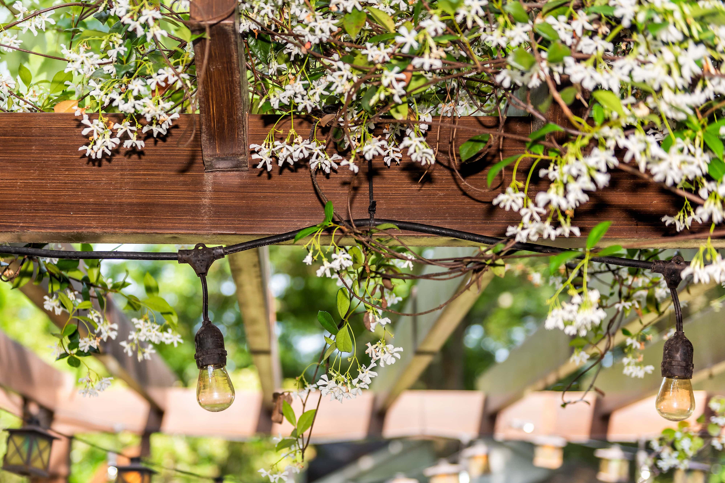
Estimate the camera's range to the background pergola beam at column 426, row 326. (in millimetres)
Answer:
2194 millimetres.
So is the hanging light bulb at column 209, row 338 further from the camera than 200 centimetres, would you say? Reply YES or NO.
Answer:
NO.
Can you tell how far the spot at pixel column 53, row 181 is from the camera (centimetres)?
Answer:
135 centimetres.
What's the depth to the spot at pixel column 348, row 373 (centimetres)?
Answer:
137 centimetres.
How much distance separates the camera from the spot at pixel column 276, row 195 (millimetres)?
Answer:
1348 millimetres.
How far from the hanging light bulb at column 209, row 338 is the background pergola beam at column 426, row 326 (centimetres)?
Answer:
95 centimetres.
